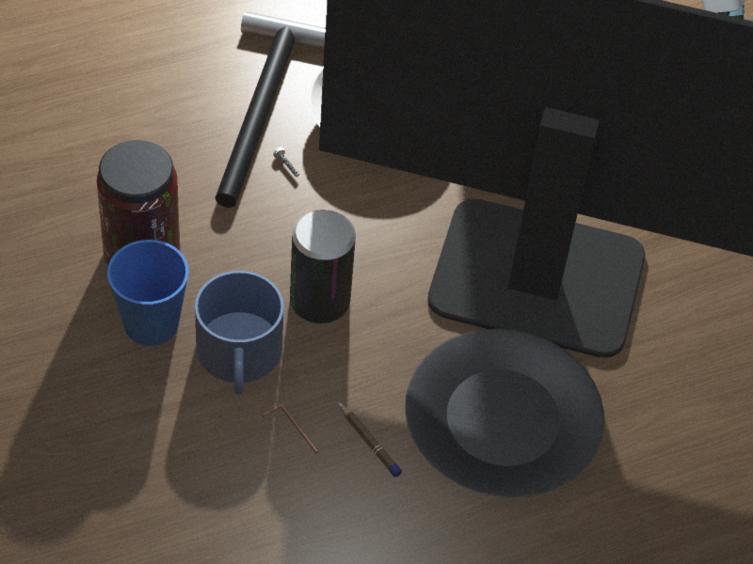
> In three-dimensional space, how far apart are the jar located at (x=136, y=196) and the hex key located at (x=294, y=422) in m?
0.28
> Is the can located at (x=322, y=266) less than 4m away from where the picture was taken? True or false?
True.
> Checking: how far is the hex key located at (x=294, y=422) from my camera right now in m?
1.93
> Check whether the distance from the camera to the bolt located at (x=280, y=154) is below 4m. True or false?
True.
> how far is the bolt located at (x=280, y=154) from the can located at (x=322, y=266) in real life
I need it in m.
0.26
> Can you tell how far point (x=673, y=183) is from the camera in m?
1.88
> what depth is the jar located at (x=136, y=196) at
I need it in m.
1.91
> Give me the depth of point (x=720, y=463). I need it in m.
1.94
